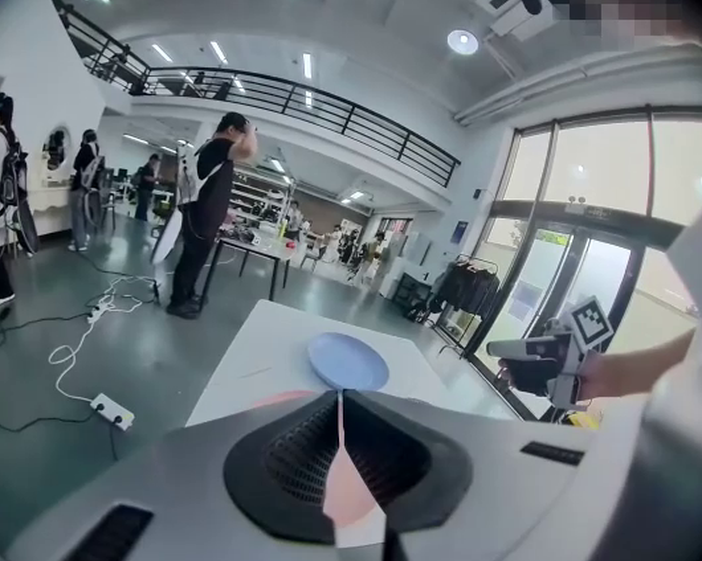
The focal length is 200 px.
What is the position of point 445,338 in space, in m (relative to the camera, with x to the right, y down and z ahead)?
(1.812, 1.074, 3.558)

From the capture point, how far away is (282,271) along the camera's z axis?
3.74 metres

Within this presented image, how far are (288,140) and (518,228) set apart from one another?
4385mm

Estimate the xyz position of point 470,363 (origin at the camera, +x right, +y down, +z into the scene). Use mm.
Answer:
(1983, 1325, 2889)

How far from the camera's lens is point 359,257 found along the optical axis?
17.966ft

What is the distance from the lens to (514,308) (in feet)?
8.29

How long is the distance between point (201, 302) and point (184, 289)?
214mm

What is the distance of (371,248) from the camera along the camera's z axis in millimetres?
5281

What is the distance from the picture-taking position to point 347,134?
3697 millimetres

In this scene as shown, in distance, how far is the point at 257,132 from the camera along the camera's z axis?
3.18m

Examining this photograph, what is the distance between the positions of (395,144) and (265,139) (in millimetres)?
2884

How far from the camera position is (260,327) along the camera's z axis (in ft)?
1.86

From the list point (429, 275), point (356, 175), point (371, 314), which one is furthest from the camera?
point (356, 175)

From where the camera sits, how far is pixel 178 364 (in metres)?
0.99

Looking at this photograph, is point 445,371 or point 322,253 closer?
point 445,371

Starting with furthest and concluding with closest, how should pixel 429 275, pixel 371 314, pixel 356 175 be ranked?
1. pixel 356 175
2. pixel 429 275
3. pixel 371 314

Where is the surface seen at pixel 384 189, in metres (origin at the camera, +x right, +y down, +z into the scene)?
(0.928, -2.463, 5.217)

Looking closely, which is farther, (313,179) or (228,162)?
(313,179)

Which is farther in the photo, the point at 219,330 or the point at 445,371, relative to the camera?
the point at 445,371

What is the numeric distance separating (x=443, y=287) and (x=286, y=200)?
3409mm

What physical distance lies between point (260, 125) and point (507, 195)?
4.89 m

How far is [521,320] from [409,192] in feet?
10.42

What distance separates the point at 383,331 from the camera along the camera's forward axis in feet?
9.54
